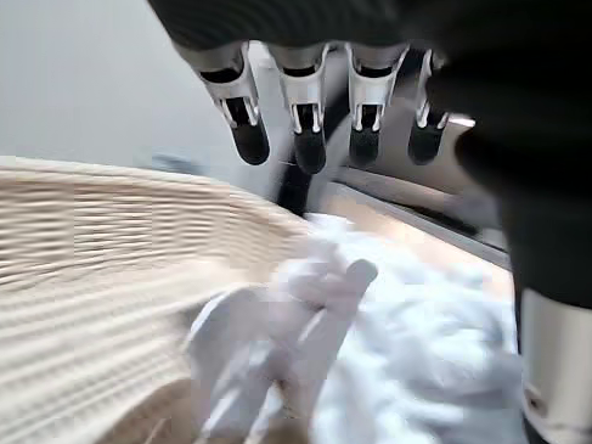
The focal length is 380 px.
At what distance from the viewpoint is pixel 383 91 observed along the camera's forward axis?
0.152 m

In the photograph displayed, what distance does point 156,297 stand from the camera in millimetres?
296

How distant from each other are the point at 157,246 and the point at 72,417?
166 millimetres

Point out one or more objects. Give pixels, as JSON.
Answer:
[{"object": "white clothes", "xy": [405, 366]}]

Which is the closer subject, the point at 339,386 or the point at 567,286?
the point at 567,286

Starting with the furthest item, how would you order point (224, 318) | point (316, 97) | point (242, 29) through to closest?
point (224, 318) > point (316, 97) > point (242, 29)

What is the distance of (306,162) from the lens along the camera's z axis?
17.9cm

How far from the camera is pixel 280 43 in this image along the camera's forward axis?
8.5cm

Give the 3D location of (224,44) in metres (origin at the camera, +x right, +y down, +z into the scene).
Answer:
(-0.015, -0.038, 0.090)

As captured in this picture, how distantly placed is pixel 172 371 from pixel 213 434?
0.052 meters

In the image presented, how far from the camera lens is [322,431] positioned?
0.165 metres

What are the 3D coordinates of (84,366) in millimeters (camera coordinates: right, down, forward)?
(-119, 82, 214)

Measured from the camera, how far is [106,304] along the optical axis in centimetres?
26.6

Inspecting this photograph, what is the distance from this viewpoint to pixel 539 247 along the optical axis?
0.063 metres

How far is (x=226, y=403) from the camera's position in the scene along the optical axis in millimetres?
203

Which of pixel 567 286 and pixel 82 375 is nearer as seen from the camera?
pixel 567 286

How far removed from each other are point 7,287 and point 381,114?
0.811 feet

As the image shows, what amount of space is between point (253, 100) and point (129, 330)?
0.181 m
